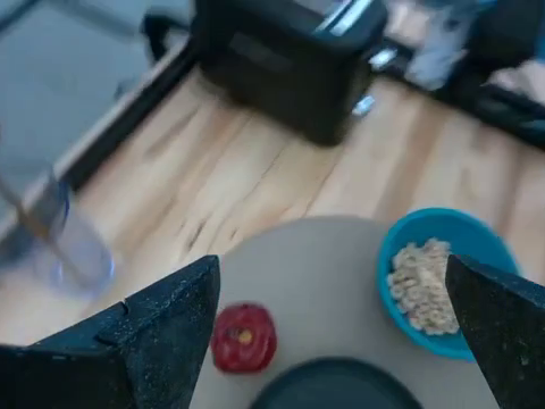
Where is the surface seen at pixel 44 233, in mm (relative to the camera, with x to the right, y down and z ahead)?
(-172, 22, 291)

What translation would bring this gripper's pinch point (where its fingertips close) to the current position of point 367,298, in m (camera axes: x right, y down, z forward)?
(0.089, 0.086, 0.302)

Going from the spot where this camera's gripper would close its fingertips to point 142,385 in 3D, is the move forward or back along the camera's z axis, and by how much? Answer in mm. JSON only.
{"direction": "back", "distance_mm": 42}

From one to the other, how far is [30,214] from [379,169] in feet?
1.278

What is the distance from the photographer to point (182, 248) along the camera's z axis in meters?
0.427

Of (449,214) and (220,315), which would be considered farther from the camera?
(449,214)

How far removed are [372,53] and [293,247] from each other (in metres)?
0.237

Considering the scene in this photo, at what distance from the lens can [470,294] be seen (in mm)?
89

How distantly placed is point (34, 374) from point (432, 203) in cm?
48.9

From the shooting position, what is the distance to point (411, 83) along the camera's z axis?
551 millimetres

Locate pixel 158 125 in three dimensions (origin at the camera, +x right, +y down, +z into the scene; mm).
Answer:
(-149, -104, 498)

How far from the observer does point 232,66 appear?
0.468 m

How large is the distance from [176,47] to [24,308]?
381mm

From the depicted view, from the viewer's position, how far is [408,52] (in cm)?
57.0

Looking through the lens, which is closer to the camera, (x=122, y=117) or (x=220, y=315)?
(x=220, y=315)

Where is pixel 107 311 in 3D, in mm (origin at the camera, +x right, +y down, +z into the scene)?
(-32, 21, 73)

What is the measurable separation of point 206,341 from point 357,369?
30.6cm

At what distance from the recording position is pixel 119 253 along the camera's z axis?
0.421 meters

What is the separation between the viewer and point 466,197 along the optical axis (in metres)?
0.479

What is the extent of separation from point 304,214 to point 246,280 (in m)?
0.108

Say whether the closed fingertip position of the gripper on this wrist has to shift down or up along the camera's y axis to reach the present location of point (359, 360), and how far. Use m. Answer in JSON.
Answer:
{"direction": "down", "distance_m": 0.133}

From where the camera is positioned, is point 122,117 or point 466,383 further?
point 122,117

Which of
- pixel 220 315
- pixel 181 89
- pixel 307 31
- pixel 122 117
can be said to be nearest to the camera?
pixel 220 315

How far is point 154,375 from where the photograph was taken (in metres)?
0.070

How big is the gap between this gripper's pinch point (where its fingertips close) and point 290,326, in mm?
306

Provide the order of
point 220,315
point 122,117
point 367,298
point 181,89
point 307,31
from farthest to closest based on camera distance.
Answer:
point 181,89 > point 122,117 > point 367,298 > point 307,31 > point 220,315

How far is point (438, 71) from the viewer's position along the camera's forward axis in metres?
0.545
